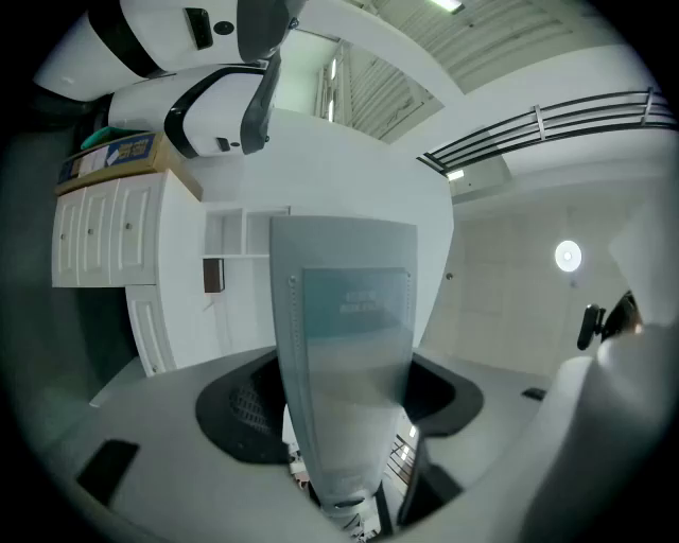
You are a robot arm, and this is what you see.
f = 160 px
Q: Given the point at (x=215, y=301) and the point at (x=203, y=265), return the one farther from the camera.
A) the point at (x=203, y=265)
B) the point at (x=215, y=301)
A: B) the point at (x=215, y=301)
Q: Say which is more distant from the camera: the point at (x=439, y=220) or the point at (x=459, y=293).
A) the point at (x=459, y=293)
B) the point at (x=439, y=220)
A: A) the point at (x=459, y=293)
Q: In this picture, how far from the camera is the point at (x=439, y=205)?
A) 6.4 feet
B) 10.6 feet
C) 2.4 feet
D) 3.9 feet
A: A) 6.4 feet
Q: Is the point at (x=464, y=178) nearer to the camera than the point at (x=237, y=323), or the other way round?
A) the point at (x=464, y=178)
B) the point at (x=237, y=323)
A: B) the point at (x=237, y=323)
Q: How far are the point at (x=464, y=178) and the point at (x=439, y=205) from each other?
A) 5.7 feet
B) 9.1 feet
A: B) 9.1 feet
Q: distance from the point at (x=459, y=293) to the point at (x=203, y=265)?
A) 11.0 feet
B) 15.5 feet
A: B) 15.5 feet
